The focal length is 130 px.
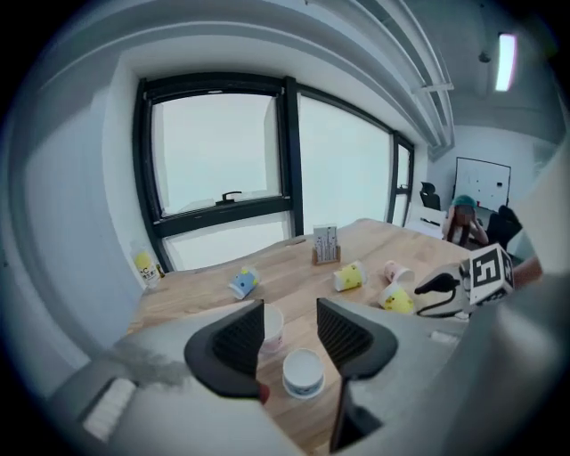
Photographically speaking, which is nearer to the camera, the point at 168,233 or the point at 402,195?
the point at 168,233

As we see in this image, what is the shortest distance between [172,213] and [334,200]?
4.033ft

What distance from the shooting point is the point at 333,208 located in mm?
1178

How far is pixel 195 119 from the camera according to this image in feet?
1.81

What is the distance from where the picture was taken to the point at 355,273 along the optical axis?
33.1cm

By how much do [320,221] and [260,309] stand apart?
109.3cm

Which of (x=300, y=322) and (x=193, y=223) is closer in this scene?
(x=300, y=322)

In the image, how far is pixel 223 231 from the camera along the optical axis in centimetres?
81.1

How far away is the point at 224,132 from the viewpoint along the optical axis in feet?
2.17

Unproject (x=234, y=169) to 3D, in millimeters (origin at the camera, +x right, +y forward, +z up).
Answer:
(-339, 765, 389)

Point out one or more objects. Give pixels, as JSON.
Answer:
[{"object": "blue-and-white cup", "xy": [303, 373]}, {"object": "pale cup", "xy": [272, 329]}]

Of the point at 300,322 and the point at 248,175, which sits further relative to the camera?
the point at 248,175

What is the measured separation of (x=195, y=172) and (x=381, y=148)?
6.443 ft

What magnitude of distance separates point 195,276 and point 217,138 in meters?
0.77

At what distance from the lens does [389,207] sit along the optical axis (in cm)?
168.5

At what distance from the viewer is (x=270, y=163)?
2.798ft

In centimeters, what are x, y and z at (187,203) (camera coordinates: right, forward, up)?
(-61.5, 69.5, 17.1)

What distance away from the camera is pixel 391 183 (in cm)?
156.7
